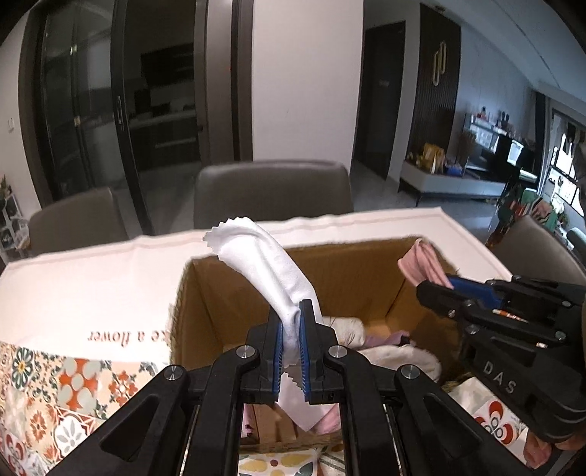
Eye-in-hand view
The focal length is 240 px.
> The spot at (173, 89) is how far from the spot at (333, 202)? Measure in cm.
323.2
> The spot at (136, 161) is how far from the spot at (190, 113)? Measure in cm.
99.2
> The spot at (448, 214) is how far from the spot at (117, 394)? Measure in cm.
266.8
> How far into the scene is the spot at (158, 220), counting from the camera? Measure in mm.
1757
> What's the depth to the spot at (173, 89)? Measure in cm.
244.2
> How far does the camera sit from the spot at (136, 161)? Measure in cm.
255.9
